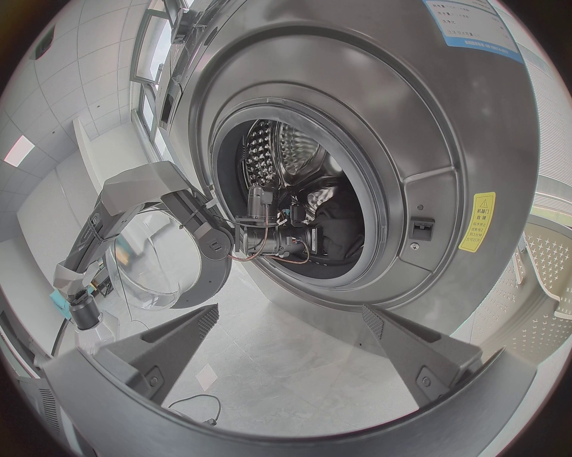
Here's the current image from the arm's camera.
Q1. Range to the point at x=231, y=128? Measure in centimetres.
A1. 18.2 cm

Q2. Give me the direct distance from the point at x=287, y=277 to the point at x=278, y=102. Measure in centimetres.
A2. 34.2 cm

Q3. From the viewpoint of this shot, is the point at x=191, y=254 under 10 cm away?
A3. no

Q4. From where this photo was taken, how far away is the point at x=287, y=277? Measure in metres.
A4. 0.366 m

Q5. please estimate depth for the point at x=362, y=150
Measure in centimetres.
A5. 11.2 cm

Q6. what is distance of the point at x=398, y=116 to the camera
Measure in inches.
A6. 3.1 in

